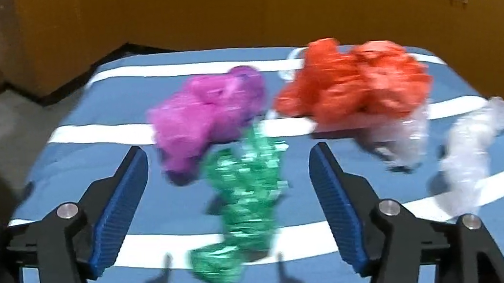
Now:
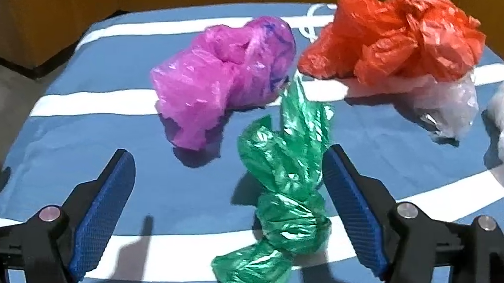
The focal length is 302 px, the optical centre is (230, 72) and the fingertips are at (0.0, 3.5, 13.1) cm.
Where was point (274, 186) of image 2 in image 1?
[233, 200]
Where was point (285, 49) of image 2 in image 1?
[257, 94]
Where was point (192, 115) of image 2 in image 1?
[176, 146]
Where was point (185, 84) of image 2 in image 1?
[173, 122]
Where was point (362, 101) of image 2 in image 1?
[325, 136]
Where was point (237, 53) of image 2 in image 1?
[215, 98]
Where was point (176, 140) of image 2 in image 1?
[165, 165]
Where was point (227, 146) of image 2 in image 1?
[204, 171]
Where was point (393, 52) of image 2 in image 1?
[346, 95]
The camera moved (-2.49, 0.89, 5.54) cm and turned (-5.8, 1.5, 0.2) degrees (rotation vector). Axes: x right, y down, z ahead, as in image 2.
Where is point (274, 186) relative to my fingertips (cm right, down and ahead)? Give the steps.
In image 1: (233, 200)
Lens distortion: small
Corrected for the turn = (233, 200) rotated by (5.8, -1.5, -0.2) degrees = (225, 165)
Parallax in x = 225 - 274 = -49 px
Pixels from centre = 225 - 230 = -5 px
Depth = (focal length * move right - pixels from centre * move ahead) / parallax = (302 * (-2.49) - (-5) * 5.54) / (-49) = (-751.98 - (-27.7)) / (-49) = -724.28 / (-49) = 14.8 cm
Right of the camera: about 2.3 cm
Down from the camera: about 6.0 cm
From the fingertips = (right, down, depth) - fingertips = (2.3, 6.0, 14.8) - (0.0, 3.5, 13.1) = (2.3, 2.5, 1.7) cm
Between the fingers? no
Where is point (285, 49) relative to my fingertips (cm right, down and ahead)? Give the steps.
In image 1: (257, 94)
Lens distortion: small
Corrected for the turn = (257, 94) rotated by (5.8, -1.5, -0.2) degrees = (249, 63)
Parallax in x = 249 - 285 = -36 px
Pixels from centre = 249 - 230 = 19 px
Depth = (focal length * move right - pixels from centre * move ahead) / parallax = (302 * (-2.49) - 19 * 5.54) / (-36) = (-751.98 - 105.26) / (-36) = -857.24 / (-36) = 23.8 cm
Right of the camera = (x - centre x) * depth / focal length = (285 - 230) * 23.8 / 302 = 4.3 cm
Down from the camera = (y - centre y) * depth / focal length = (49 - 72) * 23.8 / 302 = -1.8 cm
From the fingertips = (right, down, depth) - fingertips = (4.3, -1.8, 23.8) - (0.0, 3.5, 13.1) = (4.3, -5.3, 10.7) cm
Between the fingers? no
